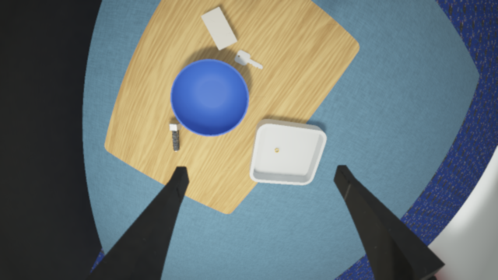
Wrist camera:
Give the along-axis distance from the fingertip plane to the bowl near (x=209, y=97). [metres] Roughly is fine. Number only. Answer: 0.28
how far the block from gripper fingers
[metres] Roughly is fine. Number only. Answer: 0.29
What's the range from the camera to the tray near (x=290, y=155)? [metres] Roughly is fine. Number only. Answer: 0.44
